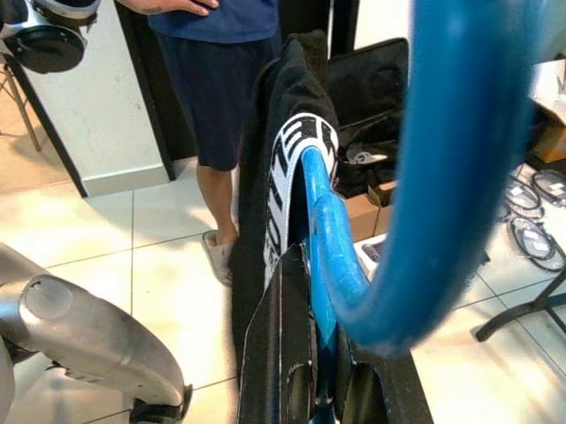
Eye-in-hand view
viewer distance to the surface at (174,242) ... 128.2 cm
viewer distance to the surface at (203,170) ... 102.7 cm
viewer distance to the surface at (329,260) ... 6.6 cm
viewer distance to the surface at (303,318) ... 7.2 cm
